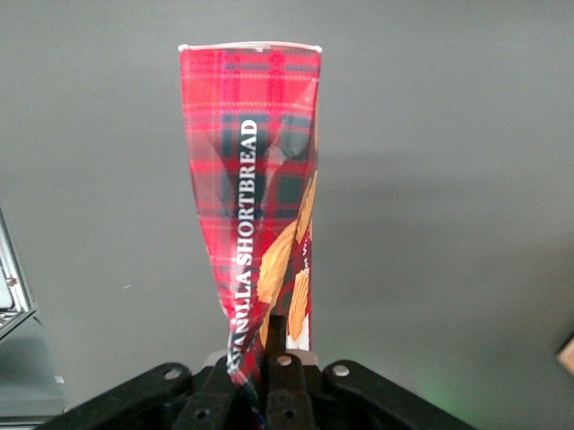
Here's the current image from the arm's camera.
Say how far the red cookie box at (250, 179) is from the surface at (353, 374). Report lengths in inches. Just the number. 2.6
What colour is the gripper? black
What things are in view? shortbread package, black gripper, grey surface, partial objects at the edges
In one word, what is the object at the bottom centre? gripper
